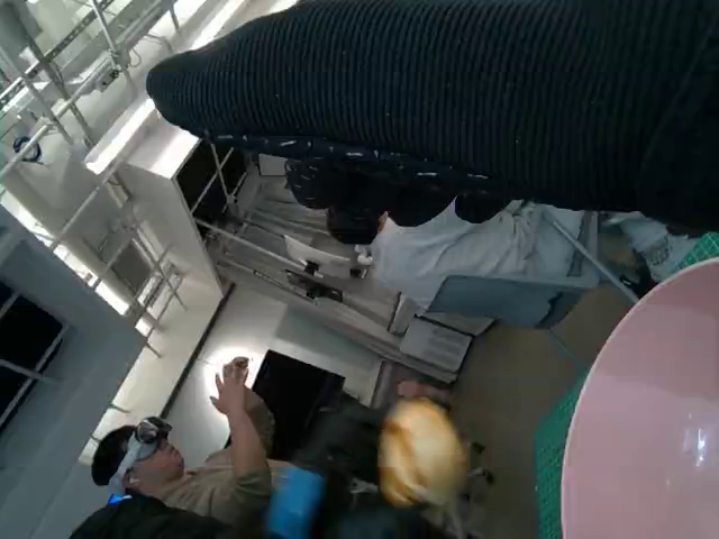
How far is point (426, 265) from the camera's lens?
4.441 feet

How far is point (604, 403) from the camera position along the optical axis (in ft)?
0.960

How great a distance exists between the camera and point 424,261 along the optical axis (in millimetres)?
1357

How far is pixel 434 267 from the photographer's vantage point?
1340 mm

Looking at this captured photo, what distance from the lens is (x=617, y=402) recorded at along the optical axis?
0.292 meters

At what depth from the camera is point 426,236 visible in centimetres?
135.2

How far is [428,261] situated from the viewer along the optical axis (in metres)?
1.349

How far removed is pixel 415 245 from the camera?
136.4 centimetres

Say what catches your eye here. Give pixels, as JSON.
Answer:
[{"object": "person", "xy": [169, 471]}, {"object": "loaf", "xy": [421, 453]}]
